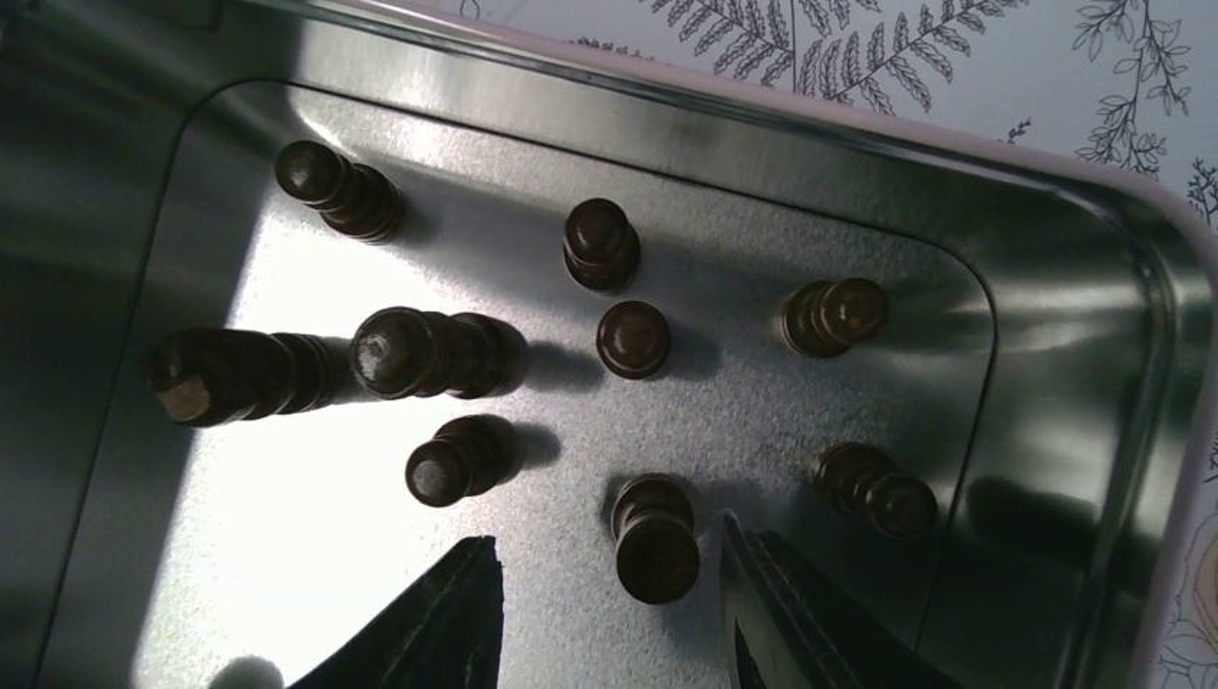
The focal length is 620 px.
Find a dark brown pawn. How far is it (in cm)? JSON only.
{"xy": [341, 187], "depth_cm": 11.1}
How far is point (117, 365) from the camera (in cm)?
13.4
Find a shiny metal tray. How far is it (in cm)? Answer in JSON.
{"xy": [1021, 388], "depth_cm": 11.8}
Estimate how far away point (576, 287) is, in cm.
13.1
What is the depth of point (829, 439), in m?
0.129
